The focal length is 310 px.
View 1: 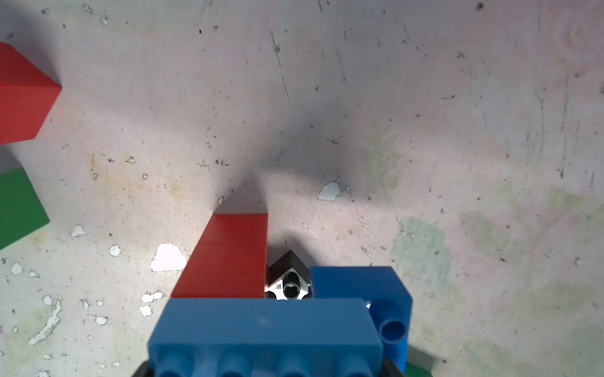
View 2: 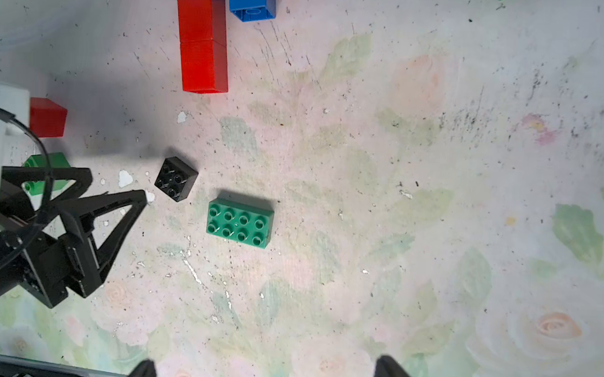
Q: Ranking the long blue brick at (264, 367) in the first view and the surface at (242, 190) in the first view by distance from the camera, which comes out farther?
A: surface at (242, 190) in the first view
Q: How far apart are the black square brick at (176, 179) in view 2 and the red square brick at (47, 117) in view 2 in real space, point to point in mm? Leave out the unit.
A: 169
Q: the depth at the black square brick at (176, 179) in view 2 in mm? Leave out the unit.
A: 305
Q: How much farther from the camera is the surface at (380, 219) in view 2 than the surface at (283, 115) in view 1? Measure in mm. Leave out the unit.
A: 136
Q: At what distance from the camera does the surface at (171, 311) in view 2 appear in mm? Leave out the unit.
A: 360
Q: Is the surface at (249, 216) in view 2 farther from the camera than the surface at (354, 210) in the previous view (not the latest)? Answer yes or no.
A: Yes
